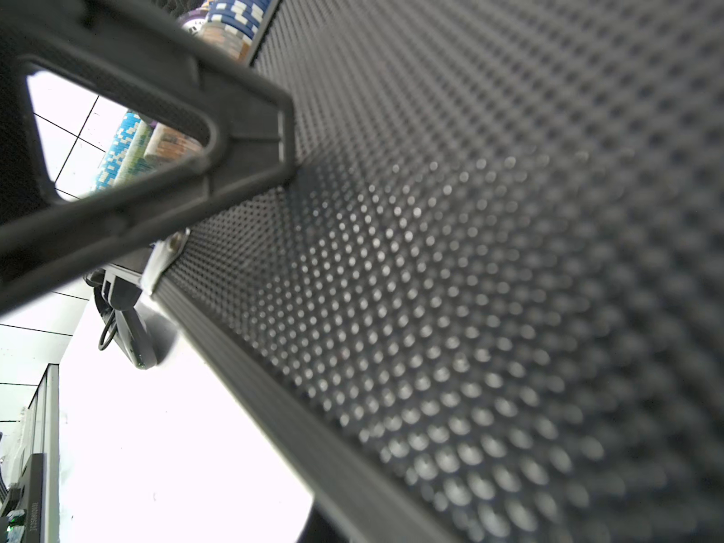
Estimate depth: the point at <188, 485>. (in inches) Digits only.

5.9

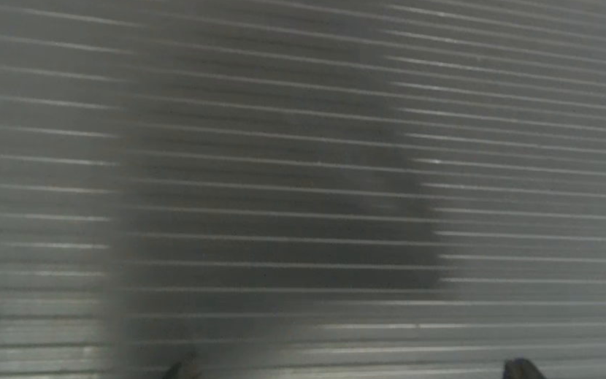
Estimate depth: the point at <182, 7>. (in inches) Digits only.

4.3

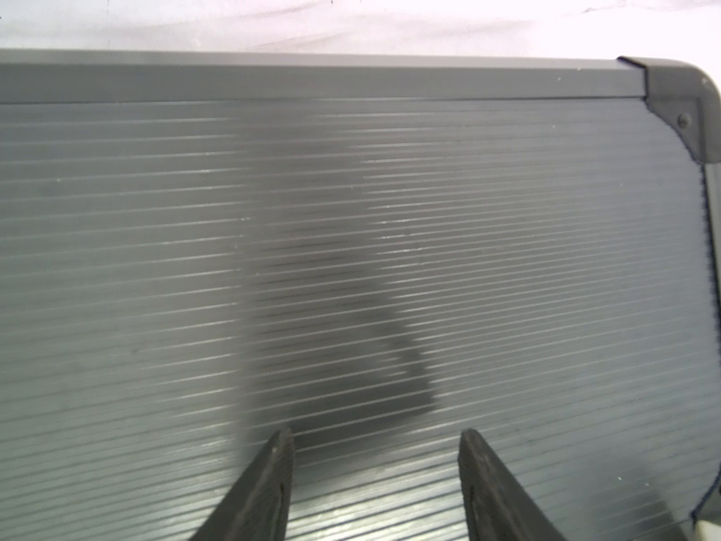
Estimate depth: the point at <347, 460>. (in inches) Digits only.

4.5

